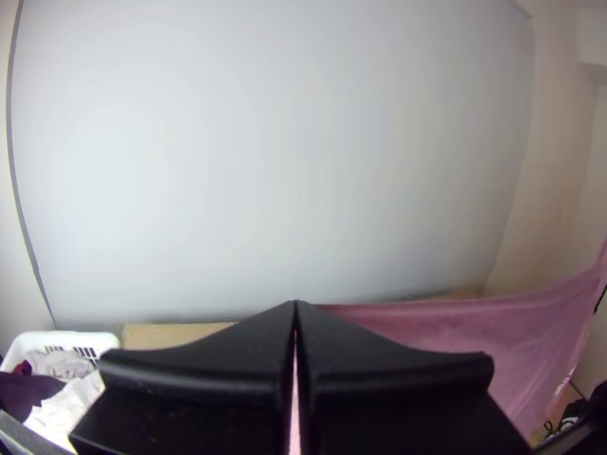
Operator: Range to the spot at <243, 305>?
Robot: 86.3 centimetres
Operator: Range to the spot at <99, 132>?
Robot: 58.7 centimetres
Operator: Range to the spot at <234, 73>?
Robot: 63.6 centimetres
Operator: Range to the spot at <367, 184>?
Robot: 82.9 centimetres
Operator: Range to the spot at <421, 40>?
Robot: 71.1 centimetres
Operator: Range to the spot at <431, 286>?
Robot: 106.1 centimetres
